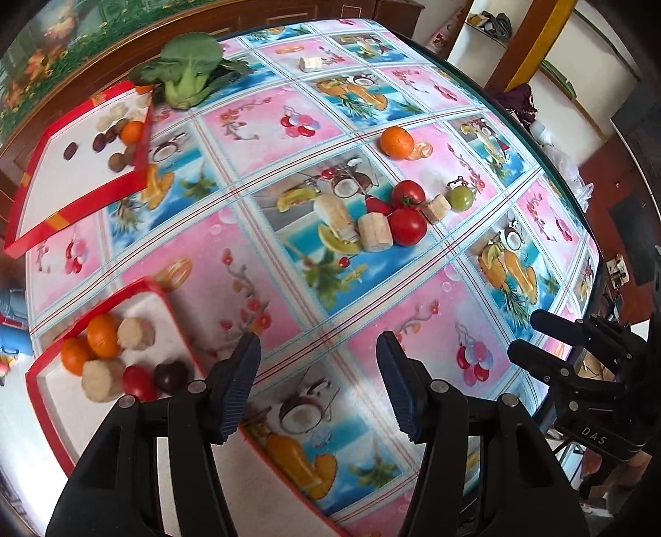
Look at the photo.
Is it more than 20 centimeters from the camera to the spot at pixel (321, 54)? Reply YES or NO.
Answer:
YES
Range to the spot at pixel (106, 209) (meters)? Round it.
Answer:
0.20 meters
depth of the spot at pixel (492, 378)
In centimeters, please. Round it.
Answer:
18 centimeters
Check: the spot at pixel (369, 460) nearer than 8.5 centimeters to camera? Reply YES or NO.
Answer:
NO
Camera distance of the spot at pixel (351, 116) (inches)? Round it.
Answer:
10 inches
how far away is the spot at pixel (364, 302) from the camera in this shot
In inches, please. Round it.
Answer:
8 inches
